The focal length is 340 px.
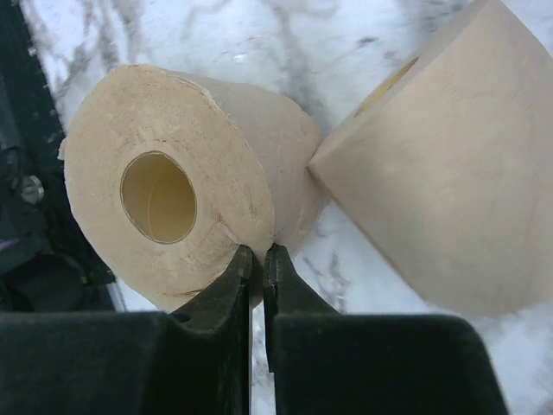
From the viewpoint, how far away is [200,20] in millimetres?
233

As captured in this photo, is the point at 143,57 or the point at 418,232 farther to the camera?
the point at 143,57

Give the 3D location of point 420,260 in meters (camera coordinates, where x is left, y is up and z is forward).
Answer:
(-0.061, -0.022, 0.146)

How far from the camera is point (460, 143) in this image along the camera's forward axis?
12.7 cm

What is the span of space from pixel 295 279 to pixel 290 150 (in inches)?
2.87

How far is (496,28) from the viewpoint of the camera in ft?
0.393

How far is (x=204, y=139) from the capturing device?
132 millimetres

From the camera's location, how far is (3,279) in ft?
0.833

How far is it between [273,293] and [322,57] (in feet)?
0.601

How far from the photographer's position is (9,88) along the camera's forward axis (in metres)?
0.282

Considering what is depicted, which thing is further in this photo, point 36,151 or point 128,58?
point 36,151

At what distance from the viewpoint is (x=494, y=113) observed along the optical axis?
0.406 feet

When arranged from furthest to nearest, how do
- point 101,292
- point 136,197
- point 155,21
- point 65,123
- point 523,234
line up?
point 101,292 > point 65,123 > point 155,21 > point 136,197 > point 523,234

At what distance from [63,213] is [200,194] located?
0.231 m

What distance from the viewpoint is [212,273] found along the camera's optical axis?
14.7 centimetres

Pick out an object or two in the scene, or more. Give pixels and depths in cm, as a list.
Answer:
- tan roll (174, 194): 16.6 cm

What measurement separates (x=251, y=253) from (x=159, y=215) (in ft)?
0.195

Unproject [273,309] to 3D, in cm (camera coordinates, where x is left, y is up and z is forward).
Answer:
(0.1, -2.4, 8.2)
